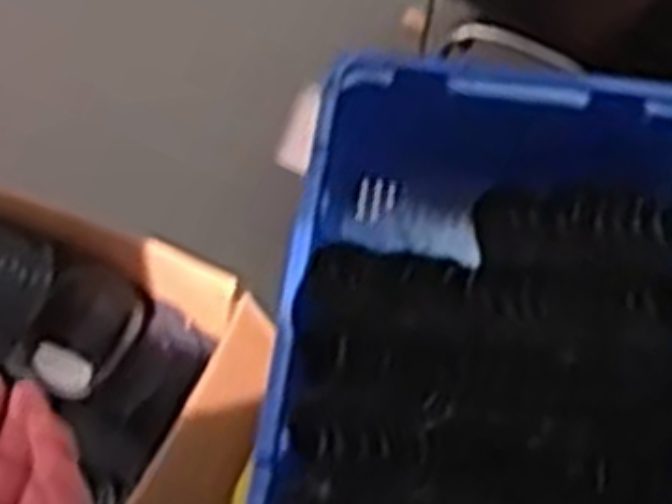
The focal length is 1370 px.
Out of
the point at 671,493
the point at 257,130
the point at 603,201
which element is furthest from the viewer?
the point at 257,130

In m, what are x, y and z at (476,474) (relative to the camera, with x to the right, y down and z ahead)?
(0.133, 0.213, 1.296)

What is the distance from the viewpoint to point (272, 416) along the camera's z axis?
1319 mm

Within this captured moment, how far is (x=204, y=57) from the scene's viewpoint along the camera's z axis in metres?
2.50

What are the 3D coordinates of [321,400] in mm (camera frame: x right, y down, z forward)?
(-14, 145, 1351)

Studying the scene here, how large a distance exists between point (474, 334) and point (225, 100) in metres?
1.22

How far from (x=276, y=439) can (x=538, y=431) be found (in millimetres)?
251

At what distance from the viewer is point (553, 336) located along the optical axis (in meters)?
1.37

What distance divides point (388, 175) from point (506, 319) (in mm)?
287

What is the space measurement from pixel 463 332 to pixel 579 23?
0.49 m

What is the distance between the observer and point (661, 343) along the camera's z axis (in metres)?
1.36

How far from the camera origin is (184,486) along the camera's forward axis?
1446mm

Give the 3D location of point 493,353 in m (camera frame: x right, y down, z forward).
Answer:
(0.157, 0.101, 1.365)

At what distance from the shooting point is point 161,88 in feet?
8.21

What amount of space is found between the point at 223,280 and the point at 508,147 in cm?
36.5

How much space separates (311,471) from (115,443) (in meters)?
0.36

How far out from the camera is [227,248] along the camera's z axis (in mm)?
2459

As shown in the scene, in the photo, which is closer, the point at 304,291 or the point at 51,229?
the point at 304,291

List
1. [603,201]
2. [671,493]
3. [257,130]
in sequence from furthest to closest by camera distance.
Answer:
[257,130] > [603,201] > [671,493]

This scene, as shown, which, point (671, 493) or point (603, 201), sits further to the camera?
point (603, 201)

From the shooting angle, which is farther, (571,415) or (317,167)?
(317,167)

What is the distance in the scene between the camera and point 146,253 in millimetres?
1612

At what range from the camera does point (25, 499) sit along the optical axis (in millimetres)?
607
